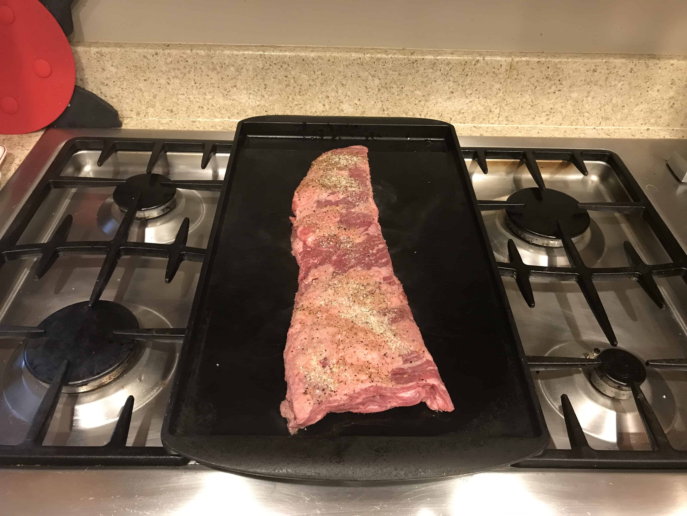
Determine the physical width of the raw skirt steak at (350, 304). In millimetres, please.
108 mm
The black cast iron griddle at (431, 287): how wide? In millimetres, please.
324 mm
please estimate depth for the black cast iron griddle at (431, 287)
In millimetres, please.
607 mm
